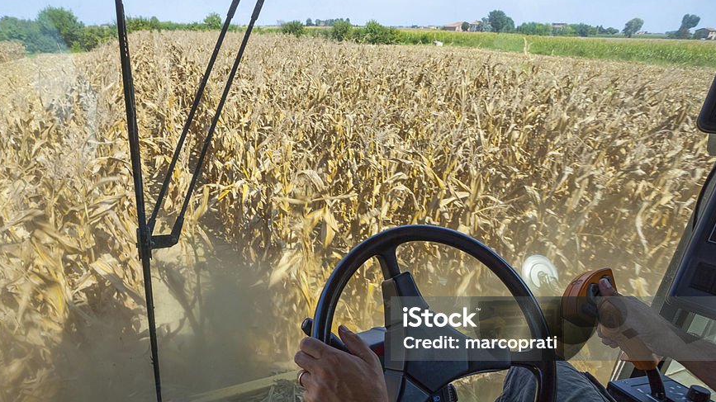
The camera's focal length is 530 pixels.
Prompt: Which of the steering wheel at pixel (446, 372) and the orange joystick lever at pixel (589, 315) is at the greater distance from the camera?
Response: the orange joystick lever

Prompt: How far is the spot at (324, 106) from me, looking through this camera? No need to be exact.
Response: 123 cm

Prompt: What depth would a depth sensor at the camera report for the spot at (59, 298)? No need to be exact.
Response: 95 cm

